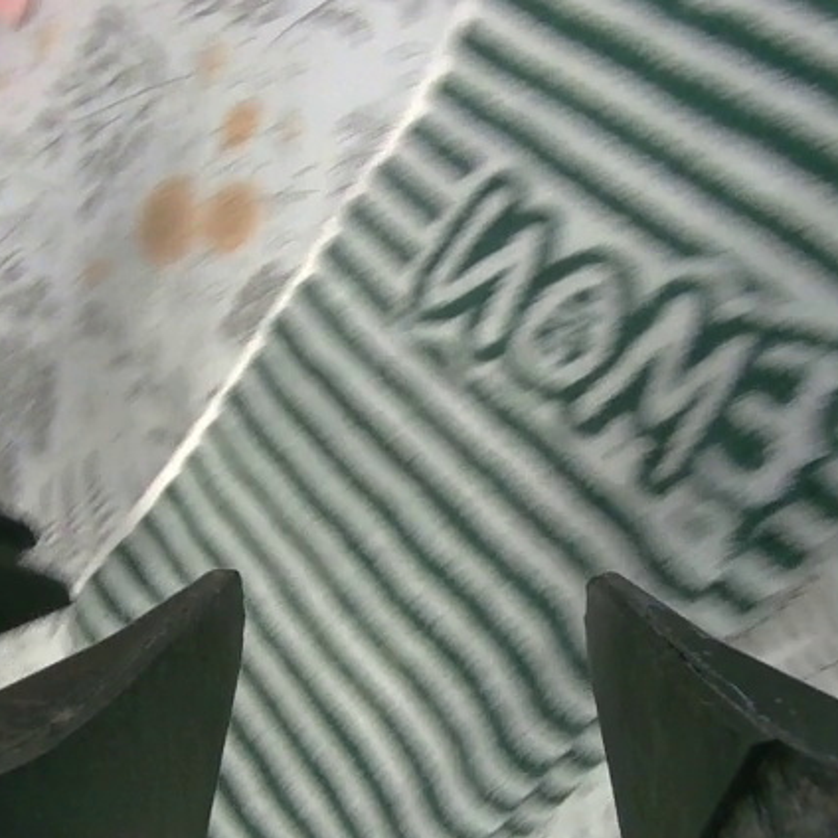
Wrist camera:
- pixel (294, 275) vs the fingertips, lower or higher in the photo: Higher.
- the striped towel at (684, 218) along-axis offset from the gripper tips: 0.130 metres.
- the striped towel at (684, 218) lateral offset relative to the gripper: Right 0.076 metres.
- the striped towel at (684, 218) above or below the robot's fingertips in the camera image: Above.
